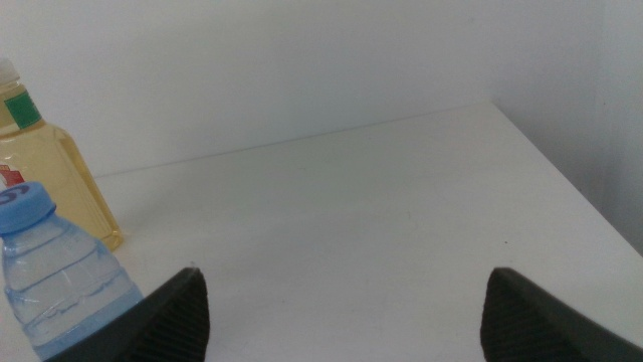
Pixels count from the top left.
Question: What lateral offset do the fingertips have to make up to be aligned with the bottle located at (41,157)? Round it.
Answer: I'd say 0.26 meters to the left.

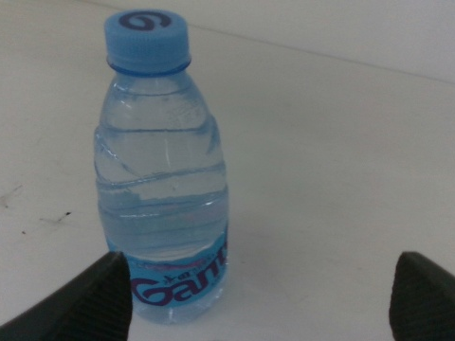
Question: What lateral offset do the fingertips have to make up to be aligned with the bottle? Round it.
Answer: I'd say 0.04 meters to the left.

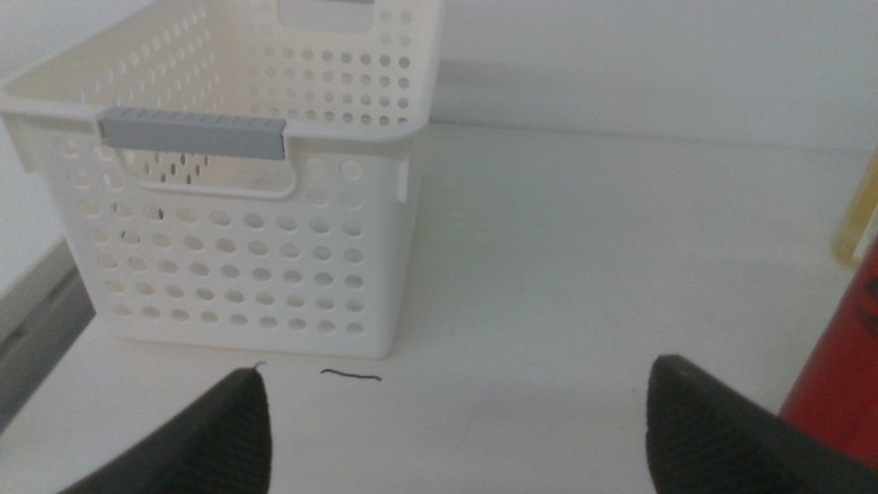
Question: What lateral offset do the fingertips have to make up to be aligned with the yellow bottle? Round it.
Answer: I'd say 0.29 meters to the right.

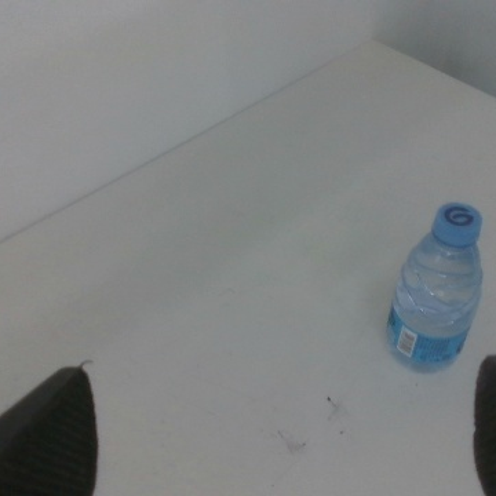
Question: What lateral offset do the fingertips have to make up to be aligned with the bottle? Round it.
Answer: I'd say 0.12 meters to the right.

